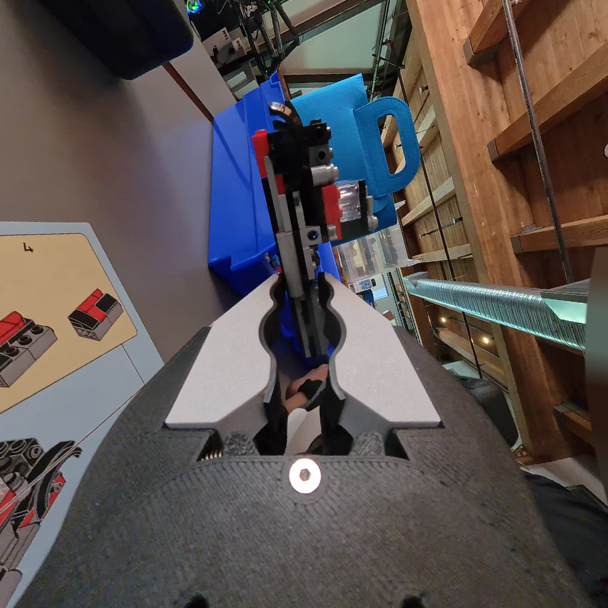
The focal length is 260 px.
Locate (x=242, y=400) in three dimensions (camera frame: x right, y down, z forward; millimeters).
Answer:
(-16, 26, 69)

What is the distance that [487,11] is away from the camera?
2684mm

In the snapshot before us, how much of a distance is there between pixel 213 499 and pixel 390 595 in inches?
1.24

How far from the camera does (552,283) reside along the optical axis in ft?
10.858

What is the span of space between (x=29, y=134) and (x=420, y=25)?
16.496 feet

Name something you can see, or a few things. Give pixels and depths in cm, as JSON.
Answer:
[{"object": "model", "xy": [302, 197], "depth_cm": 11.5}, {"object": "blue bin", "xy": [237, 197], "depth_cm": 24.7}, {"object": "manual", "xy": [59, 312], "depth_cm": 9.8}, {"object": "table", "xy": [115, 148], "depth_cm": 15.5}]

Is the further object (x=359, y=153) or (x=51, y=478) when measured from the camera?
(x=359, y=153)

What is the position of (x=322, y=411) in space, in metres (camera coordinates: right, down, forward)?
(0.014, 0.081, 0.192)

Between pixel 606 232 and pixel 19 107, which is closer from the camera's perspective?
pixel 19 107

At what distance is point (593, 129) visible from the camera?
7.610 ft

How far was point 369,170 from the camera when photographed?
1.769 feet

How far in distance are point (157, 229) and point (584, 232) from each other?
11.617 ft

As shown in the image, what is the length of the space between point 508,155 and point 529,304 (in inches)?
84.43

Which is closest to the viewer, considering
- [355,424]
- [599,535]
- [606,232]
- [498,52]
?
[355,424]

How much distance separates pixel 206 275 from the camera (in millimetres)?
215

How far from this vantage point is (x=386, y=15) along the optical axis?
394.3cm

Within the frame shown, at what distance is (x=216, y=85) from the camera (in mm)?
426

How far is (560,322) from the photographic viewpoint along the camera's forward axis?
6.868ft
